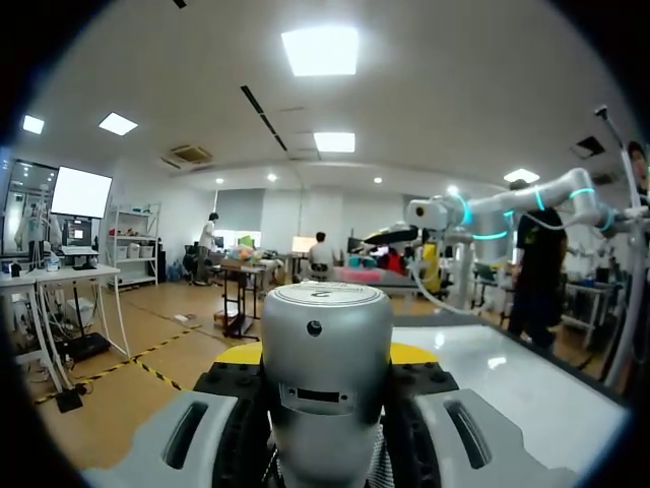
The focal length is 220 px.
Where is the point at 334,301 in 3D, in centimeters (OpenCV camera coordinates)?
(0.2, 1.7, 7.4)

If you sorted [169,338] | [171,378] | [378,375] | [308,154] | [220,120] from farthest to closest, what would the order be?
[308,154], [220,120], [169,338], [171,378], [378,375]

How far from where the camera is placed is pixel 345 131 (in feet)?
8.952

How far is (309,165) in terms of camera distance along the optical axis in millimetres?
3818

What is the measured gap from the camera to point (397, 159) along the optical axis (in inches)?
137.33

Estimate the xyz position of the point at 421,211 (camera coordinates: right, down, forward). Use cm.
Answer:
(21.2, -9.2, 46.1)

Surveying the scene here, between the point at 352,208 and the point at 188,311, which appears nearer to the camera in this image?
the point at 188,311

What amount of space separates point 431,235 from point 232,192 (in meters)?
5.409

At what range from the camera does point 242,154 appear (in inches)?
136.64

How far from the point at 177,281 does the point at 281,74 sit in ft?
15.213

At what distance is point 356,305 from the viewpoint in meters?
0.071

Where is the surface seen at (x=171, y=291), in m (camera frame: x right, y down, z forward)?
(-2.972, 0.737, 3.176)

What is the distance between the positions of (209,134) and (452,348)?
3.659 meters

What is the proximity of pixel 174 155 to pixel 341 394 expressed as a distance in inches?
180.34

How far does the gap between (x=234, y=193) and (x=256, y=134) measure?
249.4cm

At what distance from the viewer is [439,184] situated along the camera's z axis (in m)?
4.201

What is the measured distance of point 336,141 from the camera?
2.973m

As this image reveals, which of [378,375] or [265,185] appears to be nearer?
[378,375]

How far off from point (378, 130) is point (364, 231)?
2712 millimetres

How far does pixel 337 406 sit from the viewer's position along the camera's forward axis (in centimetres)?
6.6

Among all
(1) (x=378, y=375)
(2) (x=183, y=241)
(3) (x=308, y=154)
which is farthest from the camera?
(2) (x=183, y=241)

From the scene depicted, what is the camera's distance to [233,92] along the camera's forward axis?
170.7 centimetres

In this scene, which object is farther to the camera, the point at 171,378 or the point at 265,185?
the point at 265,185
